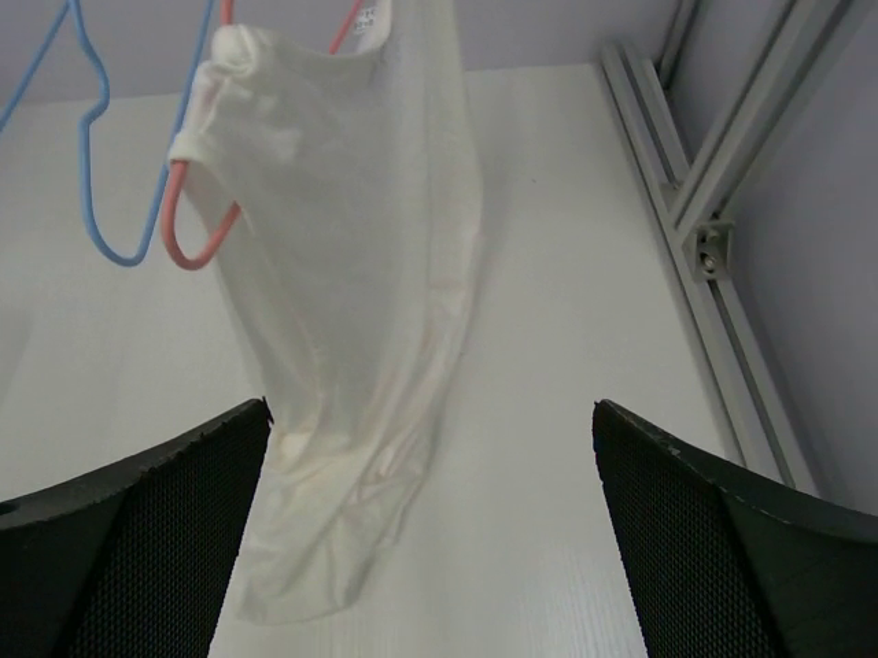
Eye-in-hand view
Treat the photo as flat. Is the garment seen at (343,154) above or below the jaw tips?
Above
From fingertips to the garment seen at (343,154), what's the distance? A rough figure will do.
Roughly 0.17 m
